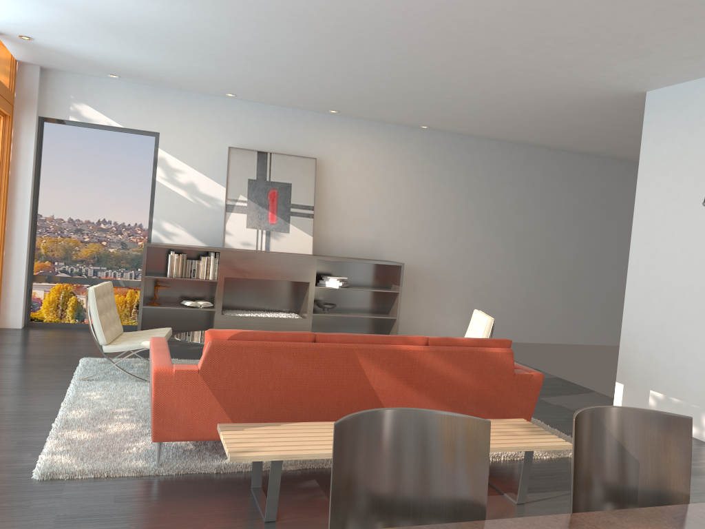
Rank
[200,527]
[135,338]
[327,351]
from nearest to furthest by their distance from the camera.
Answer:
1. [200,527]
2. [327,351]
3. [135,338]

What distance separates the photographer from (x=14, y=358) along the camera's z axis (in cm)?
588

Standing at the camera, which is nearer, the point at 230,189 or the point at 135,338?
the point at 135,338

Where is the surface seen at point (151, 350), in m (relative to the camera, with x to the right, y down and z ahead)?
(-1.28, 0.58, 3.89)

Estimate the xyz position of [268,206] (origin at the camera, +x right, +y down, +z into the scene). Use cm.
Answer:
(-111, -69, 812)

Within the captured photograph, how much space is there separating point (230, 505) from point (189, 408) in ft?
2.00

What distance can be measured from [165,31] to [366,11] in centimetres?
202

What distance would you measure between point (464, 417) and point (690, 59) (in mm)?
4539

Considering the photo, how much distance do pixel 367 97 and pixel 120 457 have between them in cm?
510

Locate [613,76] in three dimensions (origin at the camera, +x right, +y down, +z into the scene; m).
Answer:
(2.41, -1.69, 5.63)

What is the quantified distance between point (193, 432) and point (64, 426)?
114 cm

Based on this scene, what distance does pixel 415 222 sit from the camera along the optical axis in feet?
30.0

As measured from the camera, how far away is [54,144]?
7.54 metres

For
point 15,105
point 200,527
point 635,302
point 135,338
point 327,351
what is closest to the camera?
point 200,527

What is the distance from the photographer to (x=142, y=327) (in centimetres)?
780

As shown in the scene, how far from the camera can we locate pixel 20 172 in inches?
286

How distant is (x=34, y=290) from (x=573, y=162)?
8.19 m

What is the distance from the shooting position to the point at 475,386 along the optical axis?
4071 mm

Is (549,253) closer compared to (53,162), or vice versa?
(53,162)

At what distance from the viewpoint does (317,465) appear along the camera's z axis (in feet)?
12.5

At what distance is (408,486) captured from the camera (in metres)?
1.77

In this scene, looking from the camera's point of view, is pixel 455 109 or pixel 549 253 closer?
pixel 455 109

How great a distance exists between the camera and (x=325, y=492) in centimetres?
346
